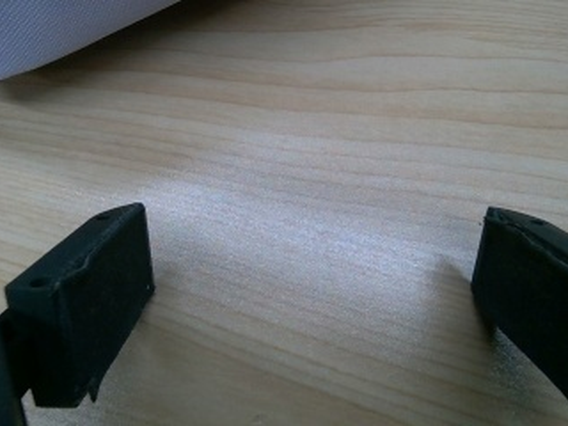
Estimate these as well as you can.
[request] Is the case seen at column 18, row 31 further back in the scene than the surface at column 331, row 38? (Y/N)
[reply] N
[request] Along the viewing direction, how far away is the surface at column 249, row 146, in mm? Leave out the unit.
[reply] 118
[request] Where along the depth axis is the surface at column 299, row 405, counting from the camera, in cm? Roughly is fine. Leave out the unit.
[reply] 9
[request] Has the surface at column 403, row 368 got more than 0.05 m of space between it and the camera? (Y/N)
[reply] Y
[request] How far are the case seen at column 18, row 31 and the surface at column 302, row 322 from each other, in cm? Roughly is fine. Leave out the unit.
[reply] 11
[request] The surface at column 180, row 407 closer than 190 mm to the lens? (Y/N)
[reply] Y
